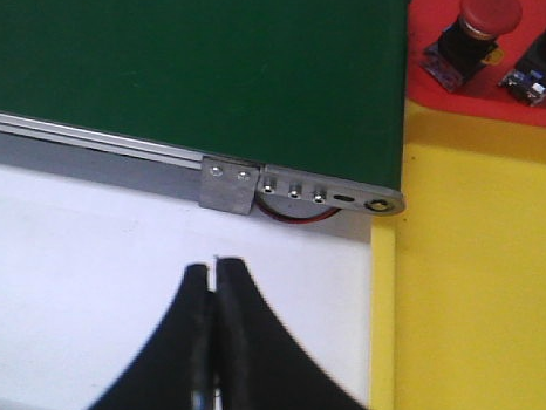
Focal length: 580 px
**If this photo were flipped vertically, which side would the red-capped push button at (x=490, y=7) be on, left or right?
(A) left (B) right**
(B)

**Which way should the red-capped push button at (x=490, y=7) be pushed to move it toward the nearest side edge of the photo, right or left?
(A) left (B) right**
(B)

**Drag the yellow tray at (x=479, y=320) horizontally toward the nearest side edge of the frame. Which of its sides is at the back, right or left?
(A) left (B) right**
(A)

